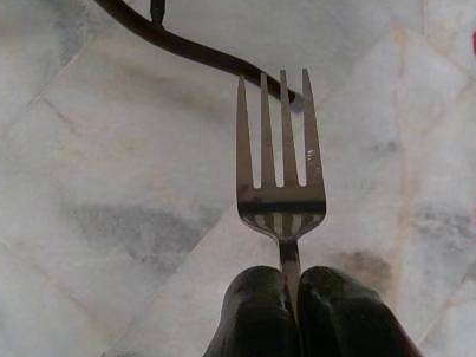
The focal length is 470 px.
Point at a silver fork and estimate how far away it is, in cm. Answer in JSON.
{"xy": [286, 212], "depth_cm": 11.9}
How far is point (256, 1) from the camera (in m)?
0.74
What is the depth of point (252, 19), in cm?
73.3
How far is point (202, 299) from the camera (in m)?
0.66
